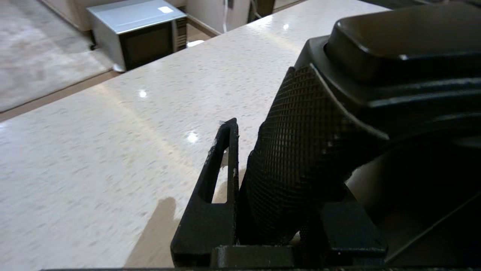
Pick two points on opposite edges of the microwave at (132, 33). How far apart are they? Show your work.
True size ≈ 55.7 cm
Edge pixels: (95, 41), (186, 24)
Apparent size = √((186 − 95)² + (41 − 24)²) = 93 px
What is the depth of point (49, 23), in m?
1.632
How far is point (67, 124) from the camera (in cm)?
23.3
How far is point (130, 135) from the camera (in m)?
0.237
